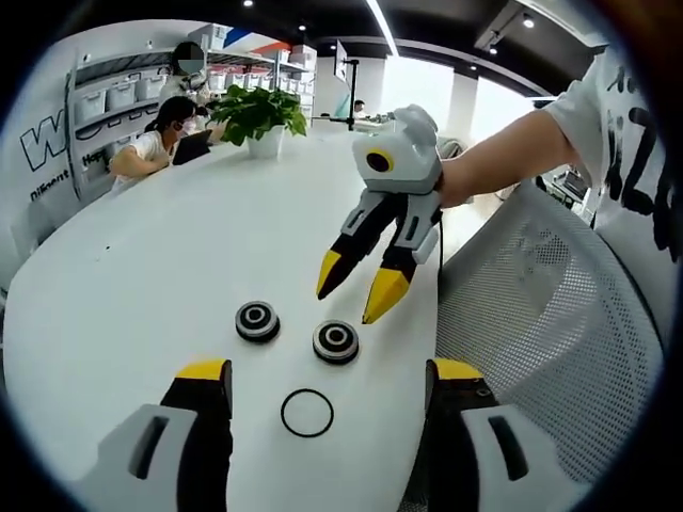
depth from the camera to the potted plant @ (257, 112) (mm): 613
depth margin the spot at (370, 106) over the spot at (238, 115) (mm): 3679
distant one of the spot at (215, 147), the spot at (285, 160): spot at (215, 147)
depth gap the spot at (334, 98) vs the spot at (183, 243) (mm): 3896
